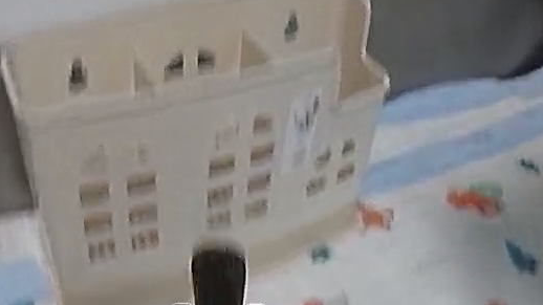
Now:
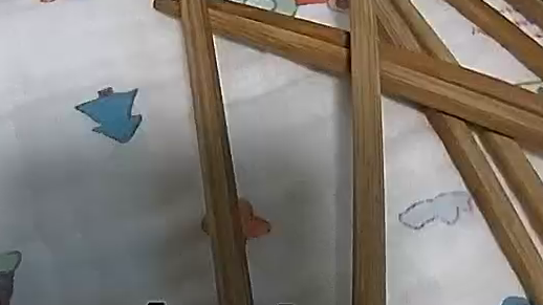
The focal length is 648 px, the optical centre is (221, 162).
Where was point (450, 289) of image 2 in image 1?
out of view
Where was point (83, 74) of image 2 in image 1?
out of view
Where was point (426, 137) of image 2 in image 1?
out of view
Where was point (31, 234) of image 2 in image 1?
out of view
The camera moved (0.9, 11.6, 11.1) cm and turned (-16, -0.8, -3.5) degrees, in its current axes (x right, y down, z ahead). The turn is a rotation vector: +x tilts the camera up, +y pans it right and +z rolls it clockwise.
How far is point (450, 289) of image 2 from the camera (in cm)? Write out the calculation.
Match in image 1: out of view, so can't triangulate
Estimated depth ≈ 13.6 cm
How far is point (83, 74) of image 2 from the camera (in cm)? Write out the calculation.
Match in image 1: out of view, so can't triangulate
Estimated depth ≈ 16.7 cm
